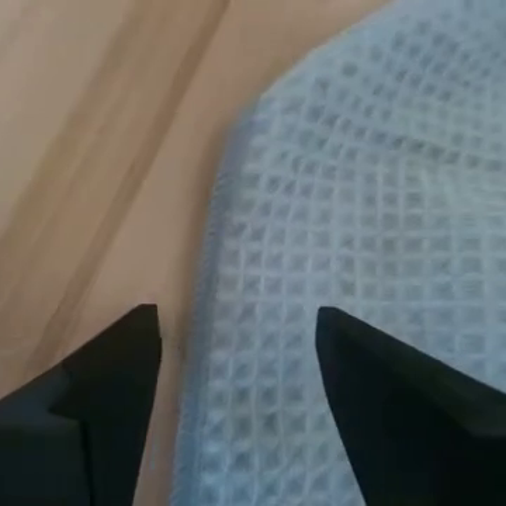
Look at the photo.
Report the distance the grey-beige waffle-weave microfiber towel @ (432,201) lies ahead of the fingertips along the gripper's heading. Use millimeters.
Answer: Around 35 millimeters
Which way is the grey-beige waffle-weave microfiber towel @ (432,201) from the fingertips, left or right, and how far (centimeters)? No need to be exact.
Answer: Right: 6 centimeters
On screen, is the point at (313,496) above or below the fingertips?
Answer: Below
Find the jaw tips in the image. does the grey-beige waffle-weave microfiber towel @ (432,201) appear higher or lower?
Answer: Higher
